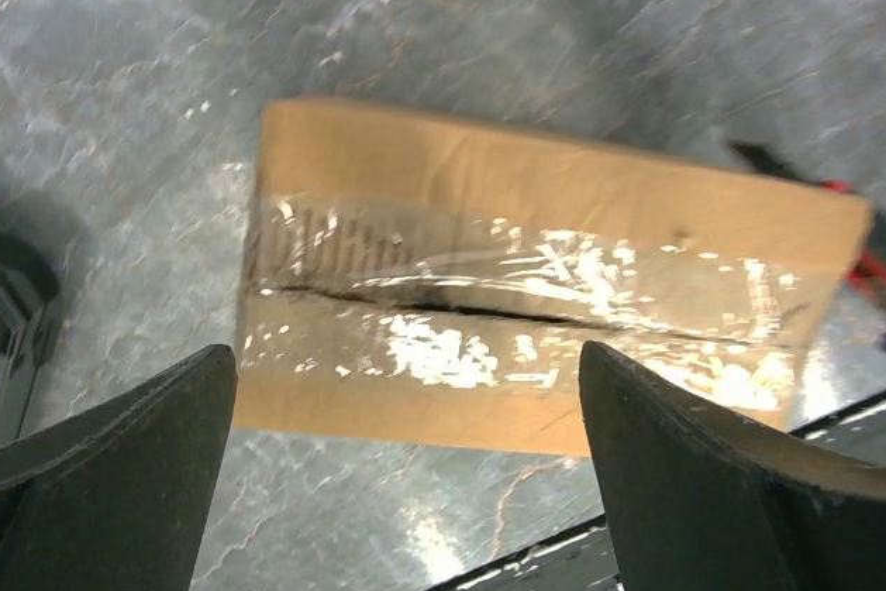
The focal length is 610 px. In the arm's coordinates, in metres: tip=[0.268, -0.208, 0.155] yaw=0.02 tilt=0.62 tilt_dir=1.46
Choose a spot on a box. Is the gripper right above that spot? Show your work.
Box: pixel (471, 244)
Spot straight below the gripper: (397, 326)
Offset right in the picture: about 0.020 m
Offset up in the picture: about 0.023 m
Picture right, in the arm's axes = (cos(yaw), sin(yaw)) = (cos(0.02), sin(0.02)) = (1.000, 0.020)
Picture up, in the arm's axes = (-sin(yaw), cos(yaw)) = (-0.020, 1.000)
Move = offset right * picture right + offset up * picture up = 0.020 * (1.000, 0.020) + 0.023 * (-0.020, 1.000) = (0.020, 0.023) m
Goal = tip + move = (0.268, -0.208) + (0.020, 0.023) = (0.288, -0.185) m
Length of the move = sqrt(0.020^2 + 0.023^2) = 0.030 m
Lined up (within 0.02 m)? 0.030 >= 0.02, so no
